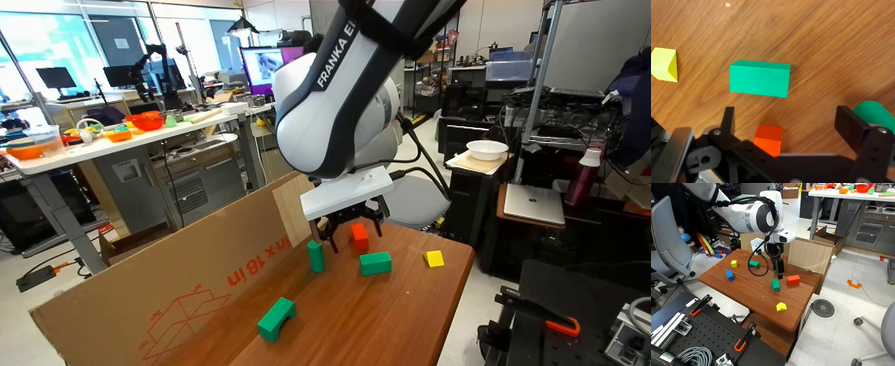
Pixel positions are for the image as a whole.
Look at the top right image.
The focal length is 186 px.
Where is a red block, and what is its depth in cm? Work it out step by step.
Position in the image: (768, 139)
Edge pixels: (754, 138), (781, 142)
Apparent size = √((781 − 754)² + (142 − 138)²) = 27 px
Actual size ≈ 3.1 cm
Distance from the camera = focal length × actual size / apparent size = 186 × 3.1 / 27 = 21.4 cm
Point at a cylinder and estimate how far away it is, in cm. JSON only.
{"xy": [879, 115], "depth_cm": 17.6}
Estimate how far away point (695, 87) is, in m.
0.250
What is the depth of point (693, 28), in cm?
22.3
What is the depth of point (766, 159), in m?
0.083
